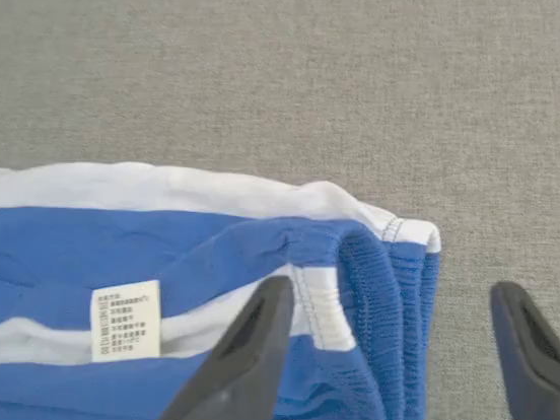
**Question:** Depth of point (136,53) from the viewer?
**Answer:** ~10.8 in

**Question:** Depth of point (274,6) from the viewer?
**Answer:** ~10.4 in

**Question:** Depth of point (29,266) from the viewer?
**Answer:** ~9.1 in

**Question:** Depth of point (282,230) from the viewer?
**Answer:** ~6.3 in

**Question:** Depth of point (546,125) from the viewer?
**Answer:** ~7.8 in

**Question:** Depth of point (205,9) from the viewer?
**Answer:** ~10.8 in

